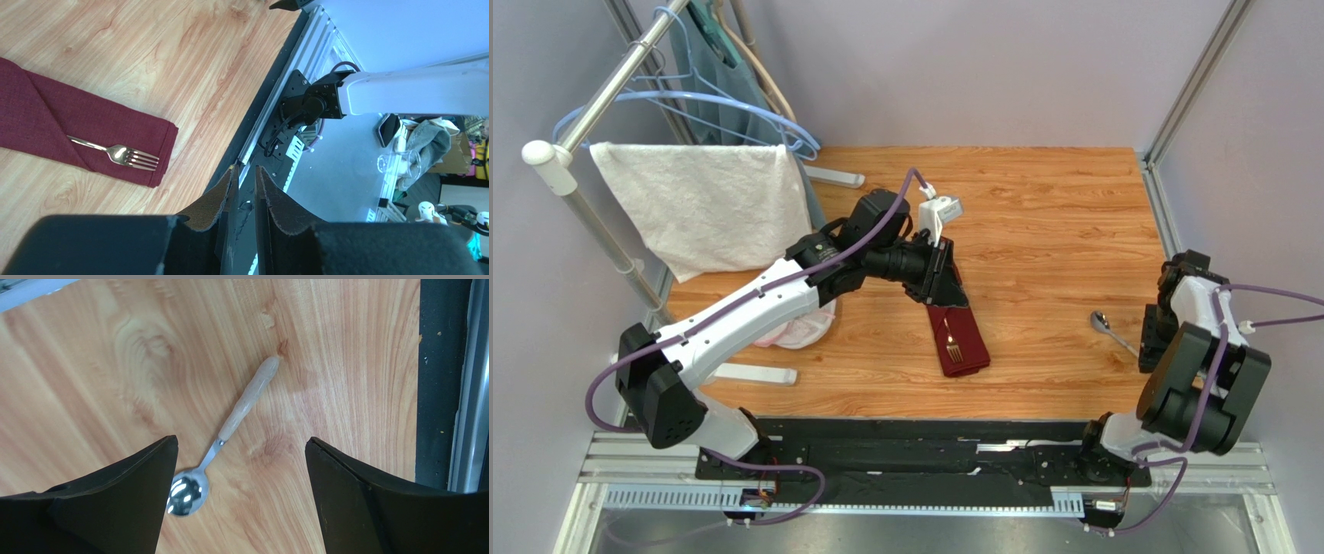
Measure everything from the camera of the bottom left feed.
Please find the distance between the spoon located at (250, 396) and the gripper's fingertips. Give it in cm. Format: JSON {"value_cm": 4.6}
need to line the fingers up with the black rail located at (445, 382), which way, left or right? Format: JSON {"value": "right"}
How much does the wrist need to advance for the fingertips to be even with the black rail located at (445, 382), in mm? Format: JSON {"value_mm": 45}
